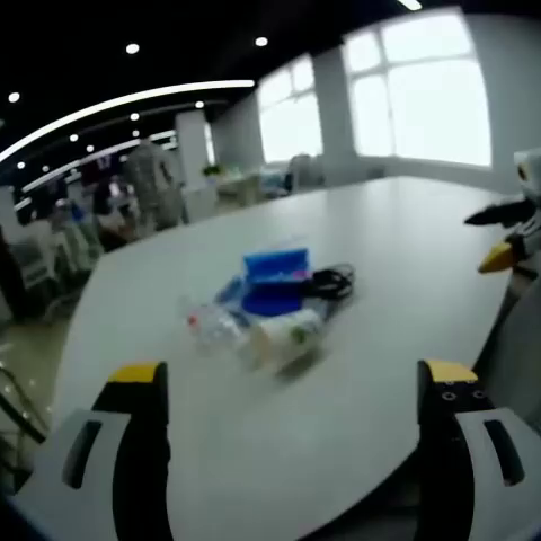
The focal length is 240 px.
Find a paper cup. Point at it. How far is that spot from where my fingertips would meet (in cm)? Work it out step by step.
Where the fingertips would meet: pixel (284, 357), depth: about 12.4 cm
Paper cup: pixel (283, 338), depth: about 27.0 cm
Ahead = object depth - fingertip depth = 27.0 - 12.4 = 14.6 cm
Right of the fingertips: about -0.4 cm
Down from the fingertips: about 3.5 cm
Straight-line distance = sqrt(ahead^2 + right^2 + down^2) = sqrt(14.6^2 + (-0.4)^2 + 3.5^2) = 15.0 cm
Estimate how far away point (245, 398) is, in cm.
25.8
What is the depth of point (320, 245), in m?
0.658
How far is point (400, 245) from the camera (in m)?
0.600
